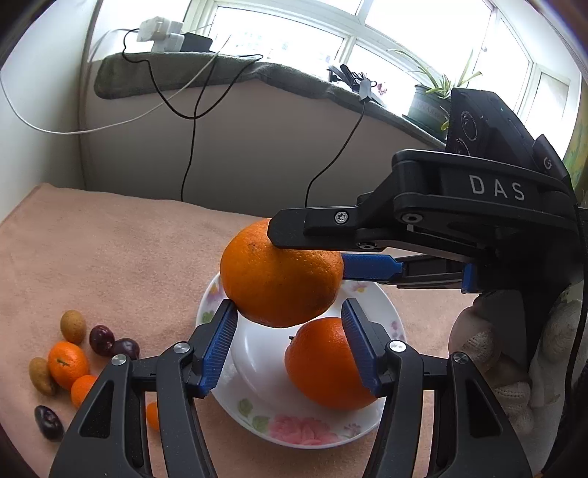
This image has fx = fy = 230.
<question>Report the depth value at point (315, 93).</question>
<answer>30.7 cm</answer>
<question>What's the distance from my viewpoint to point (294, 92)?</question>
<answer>30.4 cm</answer>
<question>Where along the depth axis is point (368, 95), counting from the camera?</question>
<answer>30.7 cm</answer>
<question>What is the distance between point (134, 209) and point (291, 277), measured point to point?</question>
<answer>23.7 cm</answer>
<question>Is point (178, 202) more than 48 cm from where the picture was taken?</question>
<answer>Nope</answer>
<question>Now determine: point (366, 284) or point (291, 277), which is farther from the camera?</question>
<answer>Point (366, 284)</answer>
